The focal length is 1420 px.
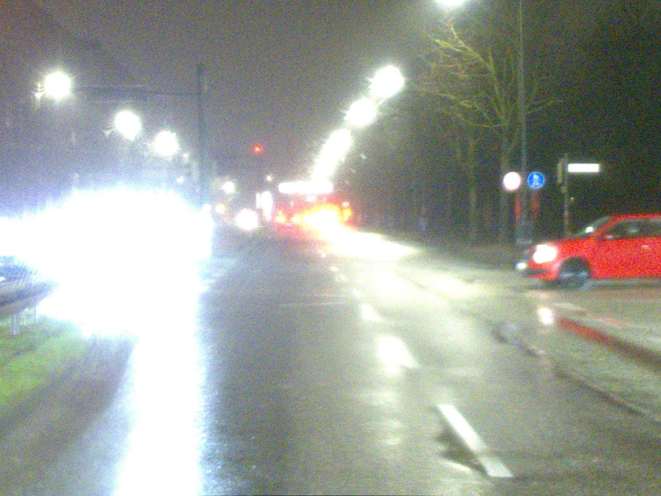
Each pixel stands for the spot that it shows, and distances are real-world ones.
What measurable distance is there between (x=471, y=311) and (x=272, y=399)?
10420mm

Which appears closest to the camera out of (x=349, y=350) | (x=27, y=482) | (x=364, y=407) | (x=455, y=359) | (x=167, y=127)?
(x=27, y=482)

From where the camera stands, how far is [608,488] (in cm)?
821

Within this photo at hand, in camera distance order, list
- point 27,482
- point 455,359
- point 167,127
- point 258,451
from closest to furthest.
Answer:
1. point 27,482
2. point 258,451
3. point 455,359
4. point 167,127

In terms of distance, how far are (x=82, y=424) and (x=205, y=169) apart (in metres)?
35.0

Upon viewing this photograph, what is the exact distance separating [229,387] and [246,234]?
2966 cm

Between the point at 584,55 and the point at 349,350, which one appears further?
the point at 584,55

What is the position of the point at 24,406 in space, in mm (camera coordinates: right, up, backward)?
(-2313, -1185, -10674)

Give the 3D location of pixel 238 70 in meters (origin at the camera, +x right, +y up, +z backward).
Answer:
(-2.72, 5.22, -41.96)

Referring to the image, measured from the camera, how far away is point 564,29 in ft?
194

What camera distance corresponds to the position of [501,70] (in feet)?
191

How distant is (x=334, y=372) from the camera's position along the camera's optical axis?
1408 cm

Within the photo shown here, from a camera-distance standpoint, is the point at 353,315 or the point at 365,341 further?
the point at 353,315

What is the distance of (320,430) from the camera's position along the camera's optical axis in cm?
1050

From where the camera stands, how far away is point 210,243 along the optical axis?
42.2 m

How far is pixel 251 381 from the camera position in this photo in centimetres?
1341

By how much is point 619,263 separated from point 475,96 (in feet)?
98.5

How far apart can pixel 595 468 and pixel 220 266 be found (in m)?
33.8

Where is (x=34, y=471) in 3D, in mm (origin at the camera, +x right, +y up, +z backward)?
(-1816, -1362, -8679)

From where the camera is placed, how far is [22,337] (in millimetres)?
14804

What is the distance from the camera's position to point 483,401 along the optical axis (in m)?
12.0

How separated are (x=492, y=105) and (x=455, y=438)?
157 feet

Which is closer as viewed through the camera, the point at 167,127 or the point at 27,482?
the point at 27,482
